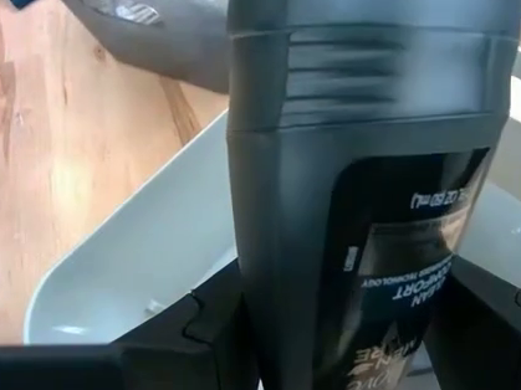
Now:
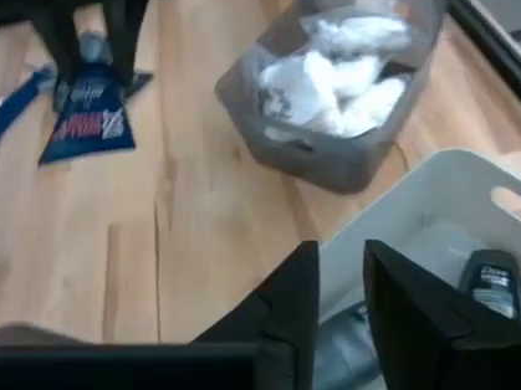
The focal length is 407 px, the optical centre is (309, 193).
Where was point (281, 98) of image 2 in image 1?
out of view
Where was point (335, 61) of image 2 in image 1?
out of view
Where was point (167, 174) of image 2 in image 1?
[1, 86]
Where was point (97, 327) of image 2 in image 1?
out of view
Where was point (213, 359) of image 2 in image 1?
on the gripper
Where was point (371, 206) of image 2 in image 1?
hidden
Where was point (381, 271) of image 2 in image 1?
on the gripper
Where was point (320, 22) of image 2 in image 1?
out of view
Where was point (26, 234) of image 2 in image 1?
out of view
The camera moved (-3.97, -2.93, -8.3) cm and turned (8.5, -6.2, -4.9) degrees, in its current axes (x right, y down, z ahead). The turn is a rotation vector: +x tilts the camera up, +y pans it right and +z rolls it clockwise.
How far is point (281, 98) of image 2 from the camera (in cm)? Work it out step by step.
In image 1: out of view, so can't triangulate
Estimated depth: about 34.7 cm
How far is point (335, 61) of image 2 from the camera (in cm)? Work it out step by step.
In image 1: out of view, so can't triangulate
Estimated depth: about 36.9 cm
